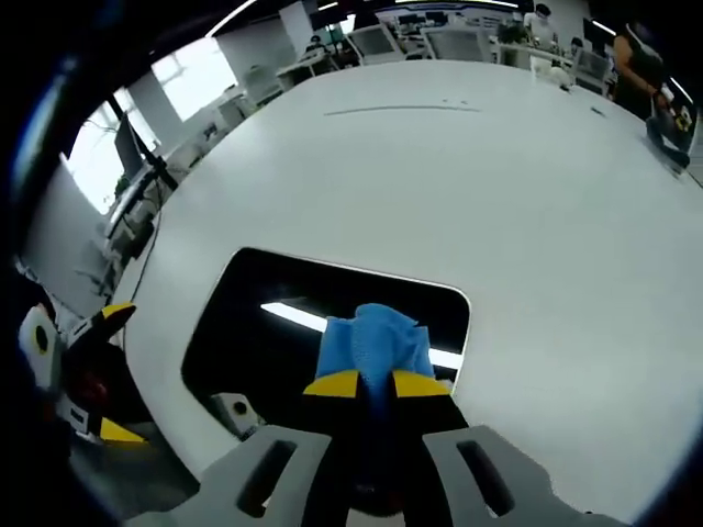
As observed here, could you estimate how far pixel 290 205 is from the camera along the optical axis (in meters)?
0.243

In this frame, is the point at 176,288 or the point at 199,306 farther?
the point at 176,288

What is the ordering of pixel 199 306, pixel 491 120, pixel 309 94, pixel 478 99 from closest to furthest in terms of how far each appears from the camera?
pixel 199 306 → pixel 491 120 → pixel 478 99 → pixel 309 94

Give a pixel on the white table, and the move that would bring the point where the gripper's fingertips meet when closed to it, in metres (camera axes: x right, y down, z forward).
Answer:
(461,186), offset (0.080, -0.133, 0.069)

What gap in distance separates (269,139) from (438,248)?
1.398 ft

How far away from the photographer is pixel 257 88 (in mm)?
2260

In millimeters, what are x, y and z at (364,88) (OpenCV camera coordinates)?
(-4, -458, 458)

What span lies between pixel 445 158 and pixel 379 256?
0.468ft

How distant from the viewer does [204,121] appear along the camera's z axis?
9.985 feet

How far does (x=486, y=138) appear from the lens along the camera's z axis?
0.759 feet

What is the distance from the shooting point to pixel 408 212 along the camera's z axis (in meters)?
0.194

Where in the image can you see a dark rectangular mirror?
(274, 336)

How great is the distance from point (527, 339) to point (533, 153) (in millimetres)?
228

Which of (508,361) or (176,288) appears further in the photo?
(176,288)

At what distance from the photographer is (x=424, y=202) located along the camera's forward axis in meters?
0.196

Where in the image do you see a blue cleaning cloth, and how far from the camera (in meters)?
(375, 340), 0.110 meters

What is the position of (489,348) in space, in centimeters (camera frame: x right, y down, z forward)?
(7.6, 5.0, 12.3)

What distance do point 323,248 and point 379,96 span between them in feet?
1.331

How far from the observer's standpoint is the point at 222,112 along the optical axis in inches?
112.19

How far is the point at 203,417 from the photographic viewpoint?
0.448 ft
